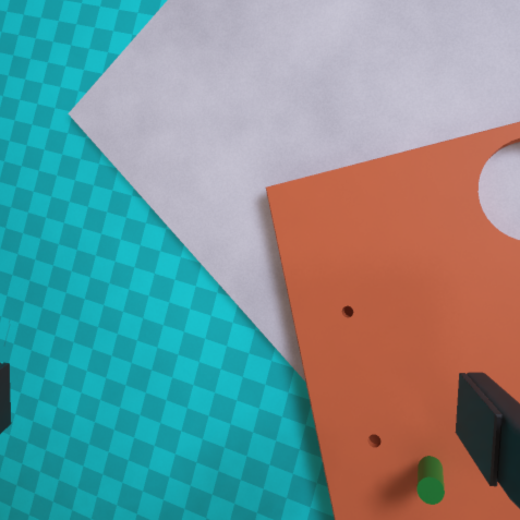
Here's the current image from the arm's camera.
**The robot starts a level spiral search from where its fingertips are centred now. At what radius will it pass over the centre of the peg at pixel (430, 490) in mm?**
62 millimeters

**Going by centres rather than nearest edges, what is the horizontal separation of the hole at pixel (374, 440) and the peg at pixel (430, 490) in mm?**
22 millimeters

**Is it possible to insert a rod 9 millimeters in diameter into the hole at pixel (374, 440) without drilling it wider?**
Nope

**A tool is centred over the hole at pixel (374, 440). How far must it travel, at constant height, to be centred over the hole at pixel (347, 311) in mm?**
49 millimeters

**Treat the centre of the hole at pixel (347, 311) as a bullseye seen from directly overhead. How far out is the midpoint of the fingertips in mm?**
16 millimeters

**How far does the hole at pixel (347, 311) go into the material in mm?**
6 millimeters

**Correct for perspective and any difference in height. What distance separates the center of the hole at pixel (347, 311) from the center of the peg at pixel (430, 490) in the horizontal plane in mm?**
63 millimeters

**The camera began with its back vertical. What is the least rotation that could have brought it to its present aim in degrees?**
72°

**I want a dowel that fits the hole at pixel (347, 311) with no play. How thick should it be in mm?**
4 millimeters

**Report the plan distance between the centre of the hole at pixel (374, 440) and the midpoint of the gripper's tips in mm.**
43 millimeters

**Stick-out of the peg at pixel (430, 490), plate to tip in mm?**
19 millimeters

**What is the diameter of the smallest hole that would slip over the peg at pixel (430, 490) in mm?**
9 millimeters

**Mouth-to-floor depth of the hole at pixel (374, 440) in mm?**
4 millimeters

